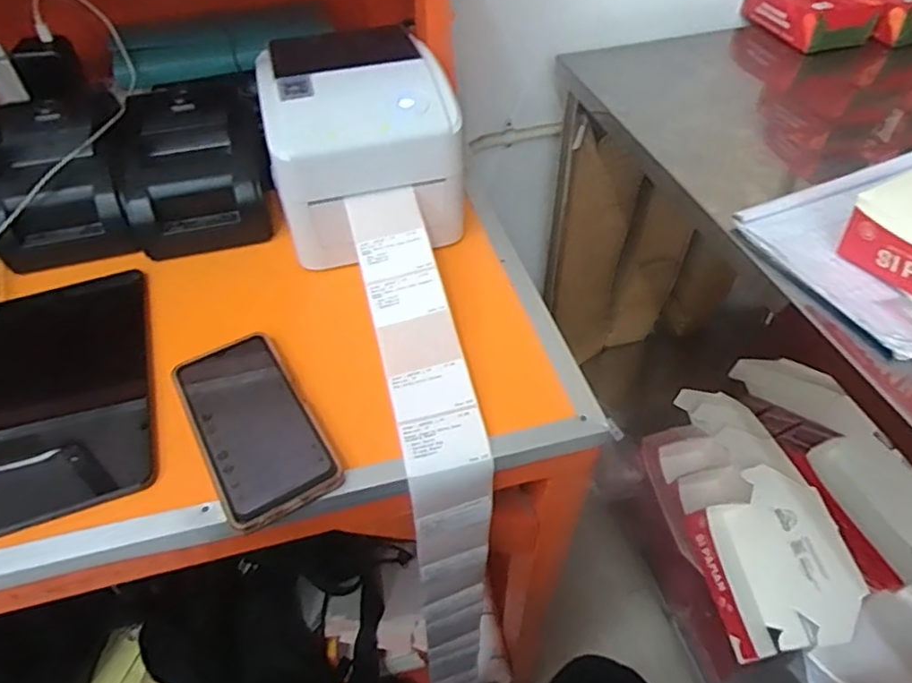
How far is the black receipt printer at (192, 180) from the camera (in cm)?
62.5
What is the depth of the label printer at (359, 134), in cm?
59.4
